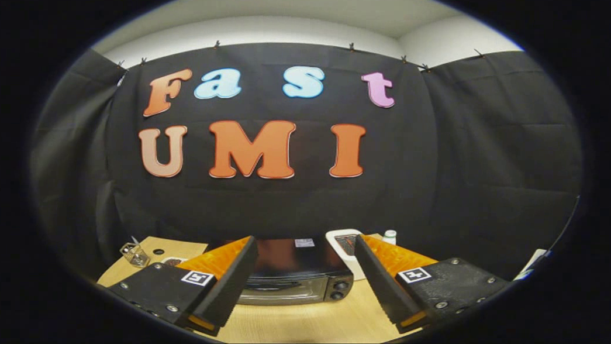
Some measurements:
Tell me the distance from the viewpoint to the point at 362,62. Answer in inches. About 32in
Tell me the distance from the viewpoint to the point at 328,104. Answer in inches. About 32in
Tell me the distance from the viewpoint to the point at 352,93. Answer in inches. About 33in
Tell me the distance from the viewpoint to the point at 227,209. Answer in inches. About 32in
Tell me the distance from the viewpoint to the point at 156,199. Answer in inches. About 30in
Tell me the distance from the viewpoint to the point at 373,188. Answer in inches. About 36in
